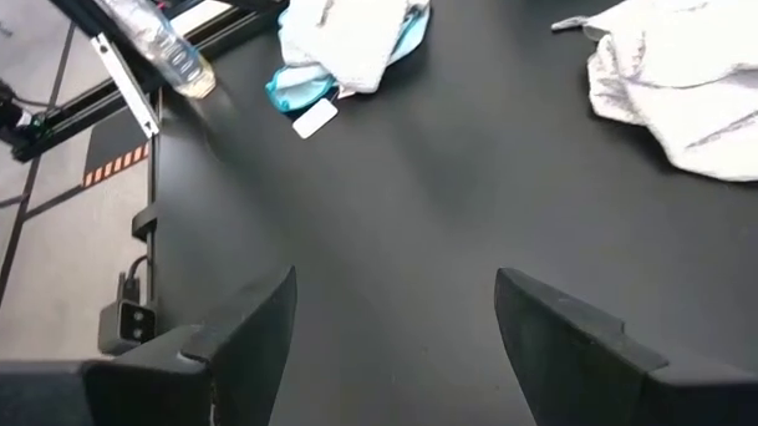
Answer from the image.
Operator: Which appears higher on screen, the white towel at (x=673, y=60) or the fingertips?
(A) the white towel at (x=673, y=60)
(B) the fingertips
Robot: A
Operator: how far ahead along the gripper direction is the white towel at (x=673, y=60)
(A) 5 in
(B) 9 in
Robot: B
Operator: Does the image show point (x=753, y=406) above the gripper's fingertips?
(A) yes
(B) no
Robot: B
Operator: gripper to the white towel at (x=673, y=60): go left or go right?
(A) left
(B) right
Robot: B
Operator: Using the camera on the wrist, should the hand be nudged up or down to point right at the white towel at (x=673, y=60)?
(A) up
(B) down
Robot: A
